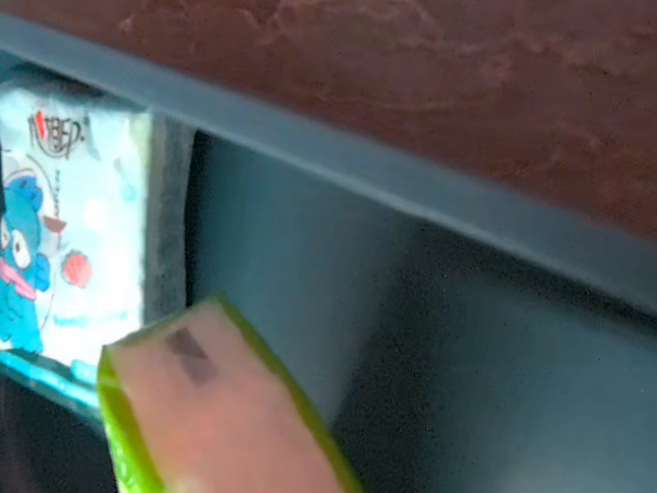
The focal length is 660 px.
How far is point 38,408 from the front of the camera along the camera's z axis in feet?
0.674

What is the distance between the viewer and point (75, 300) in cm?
14.6

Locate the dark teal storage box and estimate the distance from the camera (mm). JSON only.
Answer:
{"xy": [456, 215], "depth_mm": 68}

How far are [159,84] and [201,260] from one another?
8.4 centimetres

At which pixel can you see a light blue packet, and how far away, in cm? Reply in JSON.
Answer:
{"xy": [63, 230], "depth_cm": 14.5}

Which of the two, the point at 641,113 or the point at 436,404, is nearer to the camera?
the point at 641,113

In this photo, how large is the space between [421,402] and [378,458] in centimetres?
1.7

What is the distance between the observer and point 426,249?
13.6cm

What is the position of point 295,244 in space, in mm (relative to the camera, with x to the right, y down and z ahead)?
(-8, 0, 151)

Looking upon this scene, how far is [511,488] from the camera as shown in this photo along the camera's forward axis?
5.27 inches

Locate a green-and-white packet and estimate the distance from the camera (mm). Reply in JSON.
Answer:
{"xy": [245, 491], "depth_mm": 81}

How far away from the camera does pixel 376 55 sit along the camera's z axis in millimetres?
141

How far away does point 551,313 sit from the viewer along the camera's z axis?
12.6 centimetres

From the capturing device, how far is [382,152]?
7.1cm

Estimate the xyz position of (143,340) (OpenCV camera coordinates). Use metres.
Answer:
(-0.029, 0.014, 0.101)

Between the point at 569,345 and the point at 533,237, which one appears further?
the point at 569,345

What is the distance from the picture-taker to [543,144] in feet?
0.417

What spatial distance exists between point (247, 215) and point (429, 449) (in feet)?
0.208

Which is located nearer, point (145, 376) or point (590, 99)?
point (145, 376)

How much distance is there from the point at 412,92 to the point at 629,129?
4.0cm
